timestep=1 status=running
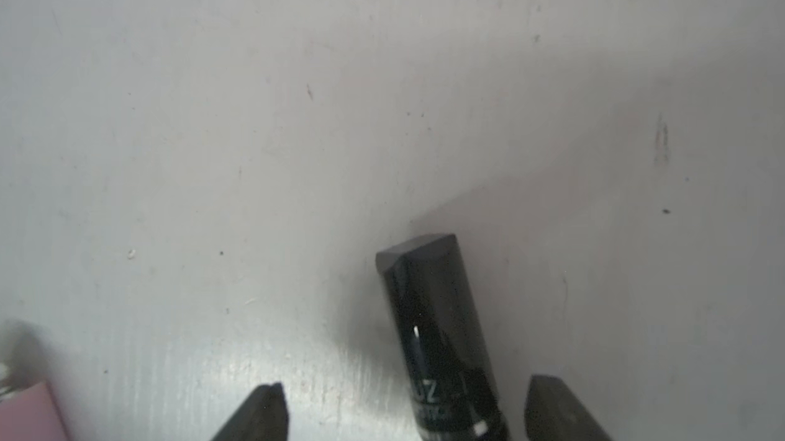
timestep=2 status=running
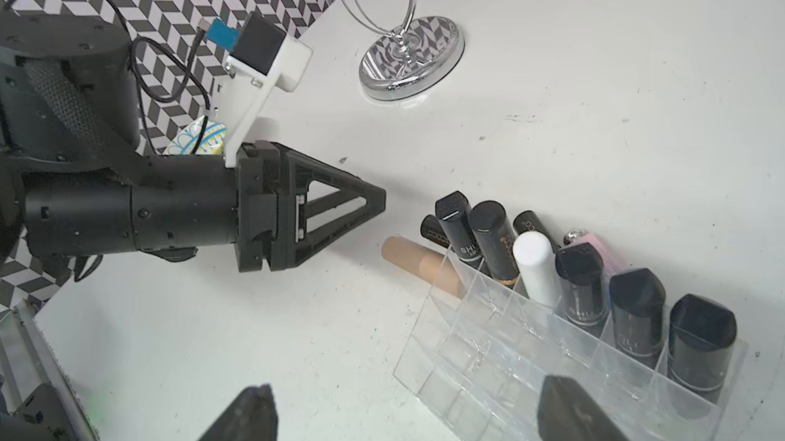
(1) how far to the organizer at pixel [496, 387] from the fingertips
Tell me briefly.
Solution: It measures 19.7 cm.
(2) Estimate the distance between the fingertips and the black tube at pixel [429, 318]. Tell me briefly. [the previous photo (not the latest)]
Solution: I estimate 2.1 cm.
